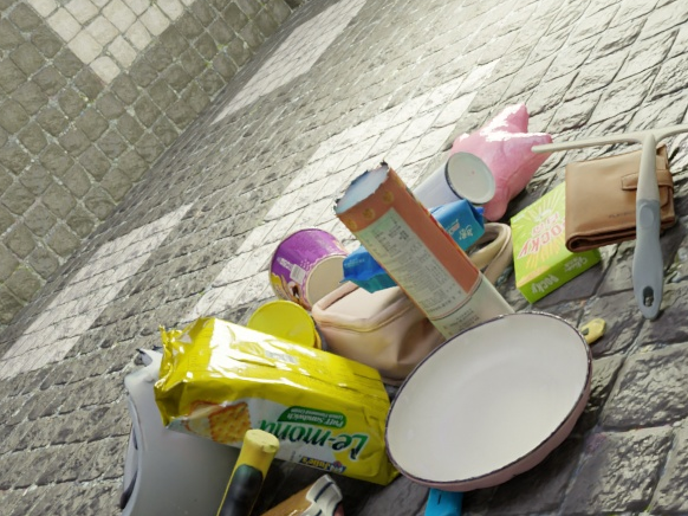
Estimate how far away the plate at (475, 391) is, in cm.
91.9
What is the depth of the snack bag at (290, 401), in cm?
102.8
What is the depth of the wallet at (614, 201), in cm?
105.6
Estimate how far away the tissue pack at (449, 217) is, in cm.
111.4
